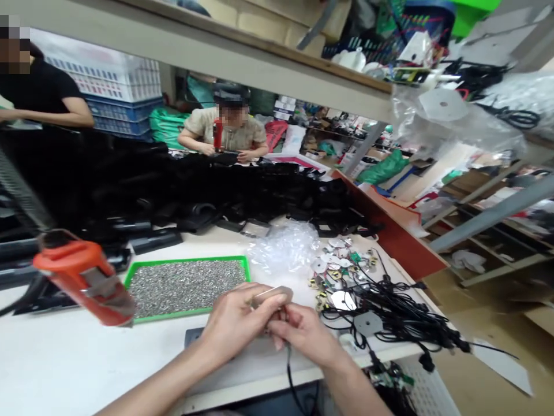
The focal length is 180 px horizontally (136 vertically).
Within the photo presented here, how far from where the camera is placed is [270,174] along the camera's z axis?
0.837 metres

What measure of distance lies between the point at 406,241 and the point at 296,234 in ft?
1.443

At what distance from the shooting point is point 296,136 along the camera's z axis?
370.0cm

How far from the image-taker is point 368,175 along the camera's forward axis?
11.226 ft

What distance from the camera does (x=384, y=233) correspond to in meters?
0.731

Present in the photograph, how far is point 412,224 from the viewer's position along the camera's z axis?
85.7 cm

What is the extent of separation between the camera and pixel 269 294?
0.843 feet

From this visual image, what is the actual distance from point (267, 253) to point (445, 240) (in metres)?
0.550

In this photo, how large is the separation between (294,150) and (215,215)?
3.486 metres

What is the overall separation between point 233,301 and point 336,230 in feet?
1.840

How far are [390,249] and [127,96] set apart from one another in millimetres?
1998

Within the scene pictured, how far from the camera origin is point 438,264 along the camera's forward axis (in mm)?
558

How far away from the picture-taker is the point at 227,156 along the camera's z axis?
1.154 m

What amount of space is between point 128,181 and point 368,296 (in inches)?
30.99

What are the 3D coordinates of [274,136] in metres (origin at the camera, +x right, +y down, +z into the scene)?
(-0.048, -1.800, 3.524)

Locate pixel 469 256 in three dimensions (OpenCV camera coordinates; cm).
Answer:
(205.4, 68.2, 190.1)

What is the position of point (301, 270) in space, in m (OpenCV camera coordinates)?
(0.067, 0.228, 0.500)

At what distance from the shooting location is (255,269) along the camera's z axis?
0.473m
